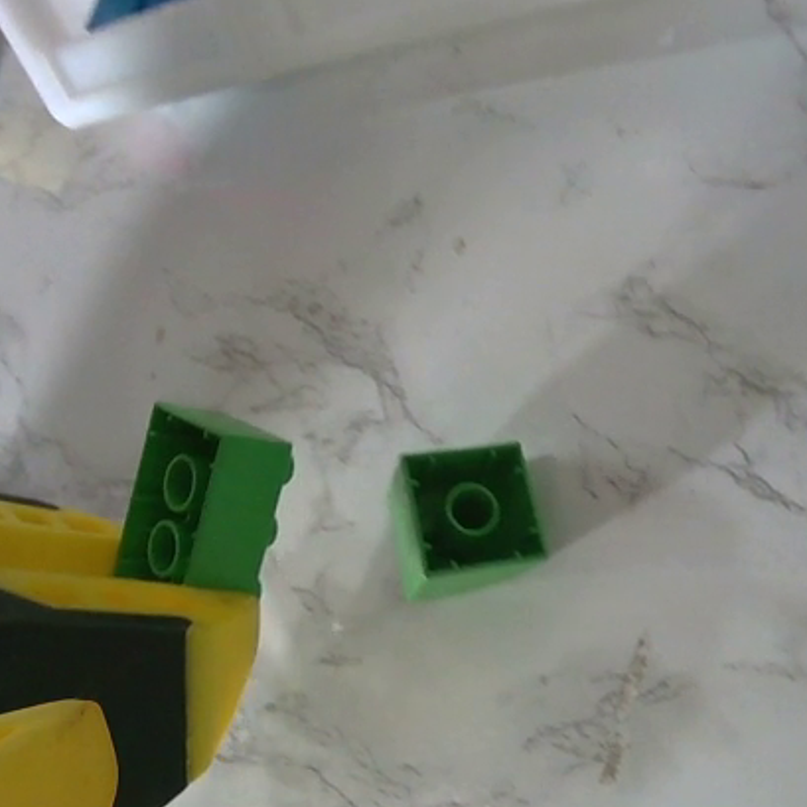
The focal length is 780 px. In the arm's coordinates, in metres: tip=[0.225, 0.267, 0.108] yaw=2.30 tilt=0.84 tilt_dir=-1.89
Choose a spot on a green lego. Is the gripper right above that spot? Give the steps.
Green lego: pixel (210, 480)
Going straight down, the gripper lands at: (707, 710)
Gap right in the image ≈ -0.086 m
Gap up in the image ≈ 0.049 m
Image right, in the arm's axes = (cos(yaw), sin(yaw)) = (cos(2.30), sin(2.30)) = (-0.666, 0.746)
Image up, in the arm's axes = (-sin(yaw), cos(yaw)) = (-0.746, -0.666)
Move = gap right × image right + gap up × image up = -0.086 × (-0.666, 0.746) + 0.049 × (-0.746, -0.666) = (0.021, -0.097) m
Goal = tip + move = (0.225, 0.267) + (0.021, -0.097) = (0.246, 0.170) m
Distance to move = √(0.021² + (-0.097)²) = 0.099 m
Lined up (within 0.02 m)? 0.099 ≥ 0.02, so no
